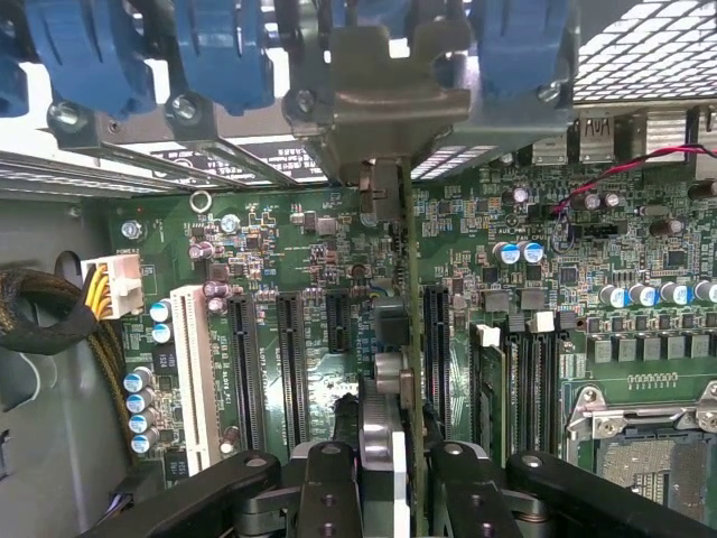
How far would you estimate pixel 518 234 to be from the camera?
0.18 m

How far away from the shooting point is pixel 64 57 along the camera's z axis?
0.06 meters

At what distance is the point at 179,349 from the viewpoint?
17.8 centimetres

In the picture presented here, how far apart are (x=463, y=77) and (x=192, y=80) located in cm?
4.1

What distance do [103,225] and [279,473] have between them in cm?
13.9

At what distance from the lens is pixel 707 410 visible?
0.19 m

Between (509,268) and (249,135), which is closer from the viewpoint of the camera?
(249,135)

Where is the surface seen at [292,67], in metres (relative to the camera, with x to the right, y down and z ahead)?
(-0.011, -0.034, 0.072)

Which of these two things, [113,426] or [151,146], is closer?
[151,146]

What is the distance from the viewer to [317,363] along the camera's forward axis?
0.19m

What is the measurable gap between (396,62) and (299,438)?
165 mm

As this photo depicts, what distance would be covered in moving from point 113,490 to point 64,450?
0.04 m

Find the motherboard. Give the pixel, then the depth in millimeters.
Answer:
(279,246), 185 millimeters

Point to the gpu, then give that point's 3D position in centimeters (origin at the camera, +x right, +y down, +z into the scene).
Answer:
(382, 101), at (0.4, -2.9, 7.3)

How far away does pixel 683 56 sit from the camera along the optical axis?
0.10m

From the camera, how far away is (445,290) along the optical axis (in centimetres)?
17.9

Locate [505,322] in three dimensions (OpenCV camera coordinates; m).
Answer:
(0.059, 0.019, 0.175)

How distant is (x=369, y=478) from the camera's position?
0.10 meters
